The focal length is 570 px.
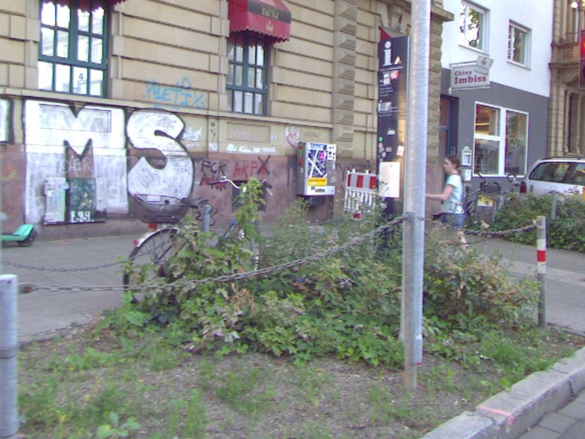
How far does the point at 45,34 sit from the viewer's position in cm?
766

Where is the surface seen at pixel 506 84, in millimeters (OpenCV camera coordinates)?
(7049, -4320, 19457)

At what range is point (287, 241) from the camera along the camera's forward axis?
17.7ft

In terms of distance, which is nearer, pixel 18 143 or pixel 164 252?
pixel 164 252

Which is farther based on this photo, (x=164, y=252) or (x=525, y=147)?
(x=525, y=147)

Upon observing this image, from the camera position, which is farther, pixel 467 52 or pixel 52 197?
pixel 467 52

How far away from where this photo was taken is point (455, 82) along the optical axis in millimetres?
16244

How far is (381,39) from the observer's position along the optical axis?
22.6 feet

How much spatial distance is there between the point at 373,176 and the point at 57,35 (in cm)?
485

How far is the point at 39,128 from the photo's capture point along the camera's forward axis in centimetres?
760

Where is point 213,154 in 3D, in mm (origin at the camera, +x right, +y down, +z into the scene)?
(-1416, -1100, 9994)

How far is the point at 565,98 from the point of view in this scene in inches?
957

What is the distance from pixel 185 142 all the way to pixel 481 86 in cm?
1174

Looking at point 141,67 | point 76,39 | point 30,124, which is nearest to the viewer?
point 30,124

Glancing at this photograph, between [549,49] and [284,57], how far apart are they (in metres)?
14.7

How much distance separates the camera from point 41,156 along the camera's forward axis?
25.1 feet

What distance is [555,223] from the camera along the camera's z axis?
10631 millimetres

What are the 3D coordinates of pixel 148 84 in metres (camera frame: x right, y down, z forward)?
(-2.32, -2.09, 8.92)

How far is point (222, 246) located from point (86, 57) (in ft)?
16.4

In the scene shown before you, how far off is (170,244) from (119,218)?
4303 millimetres

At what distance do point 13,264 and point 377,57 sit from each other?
4803 mm

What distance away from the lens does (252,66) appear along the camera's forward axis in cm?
1078

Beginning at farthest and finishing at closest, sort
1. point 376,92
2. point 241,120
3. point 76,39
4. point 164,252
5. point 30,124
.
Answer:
point 241,120 > point 76,39 > point 30,124 > point 376,92 > point 164,252
